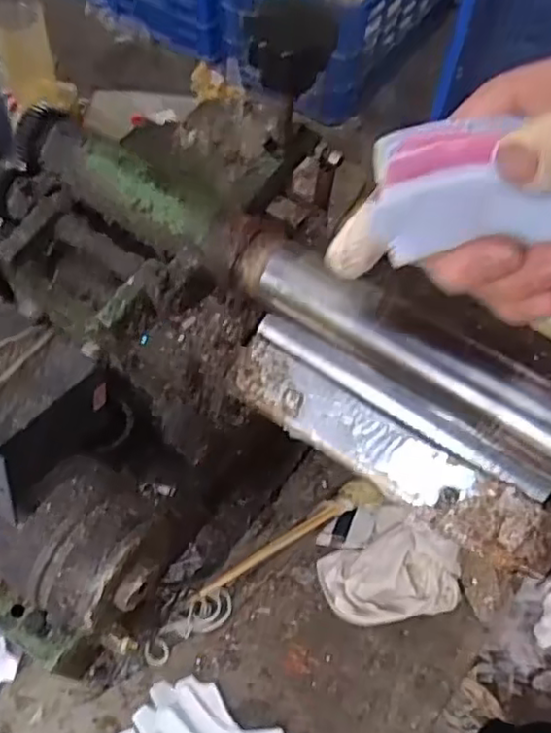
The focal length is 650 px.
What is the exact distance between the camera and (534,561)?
0.952 feet

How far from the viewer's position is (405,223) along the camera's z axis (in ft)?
0.77

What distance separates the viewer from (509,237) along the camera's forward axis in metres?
0.26

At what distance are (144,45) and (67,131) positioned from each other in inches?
65.86

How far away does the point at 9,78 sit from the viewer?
123.5 centimetres

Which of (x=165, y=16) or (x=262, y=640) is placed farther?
(x=165, y=16)

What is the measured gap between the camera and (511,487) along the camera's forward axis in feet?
1.01

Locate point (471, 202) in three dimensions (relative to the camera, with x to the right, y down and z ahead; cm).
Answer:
(6.7, -5.5, 23.9)

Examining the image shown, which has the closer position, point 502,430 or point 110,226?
point 502,430

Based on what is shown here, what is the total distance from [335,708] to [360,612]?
0.07 m

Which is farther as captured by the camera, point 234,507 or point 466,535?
point 234,507

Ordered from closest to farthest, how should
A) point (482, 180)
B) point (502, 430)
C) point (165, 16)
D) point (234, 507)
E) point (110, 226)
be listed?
1. point (482, 180)
2. point (502, 430)
3. point (110, 226)
4. point (234, 507)
5. point (165, 16)

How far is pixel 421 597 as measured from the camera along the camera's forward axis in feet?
1.56

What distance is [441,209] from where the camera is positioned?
236 mm

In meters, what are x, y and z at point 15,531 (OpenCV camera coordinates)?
(-0.144, 0.091, 0.344)

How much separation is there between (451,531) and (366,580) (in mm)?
193

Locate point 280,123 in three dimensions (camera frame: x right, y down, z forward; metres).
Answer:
(0.002, -0.122, 0.357)

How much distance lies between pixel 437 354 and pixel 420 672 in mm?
279

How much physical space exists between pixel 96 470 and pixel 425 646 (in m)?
0.28

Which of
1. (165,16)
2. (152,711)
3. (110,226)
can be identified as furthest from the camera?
(165,16)

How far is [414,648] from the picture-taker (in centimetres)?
46.6

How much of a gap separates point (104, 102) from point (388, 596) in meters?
1.16

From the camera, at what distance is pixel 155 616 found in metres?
0.47
